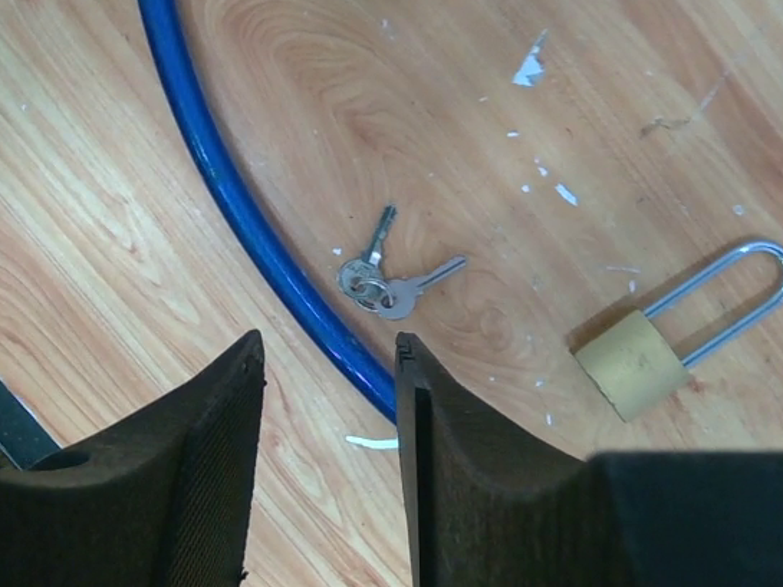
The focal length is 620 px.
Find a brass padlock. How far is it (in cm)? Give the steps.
Pixel: (634, 368)
Edges: (672, 291), (714, 350)
Size in pixels = sqrt((714 - 672)**2 + (350 - 291)**2) = 72 px
True size ~ 2.5 cm
Distance = focal length * true size / size in pixels = 620 * 2.5 / 72 = 21.5 cm
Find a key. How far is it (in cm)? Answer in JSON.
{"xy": [405, 289], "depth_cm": 21.3}
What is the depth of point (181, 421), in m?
0.091
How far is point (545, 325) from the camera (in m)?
0.212
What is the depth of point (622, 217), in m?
0.202
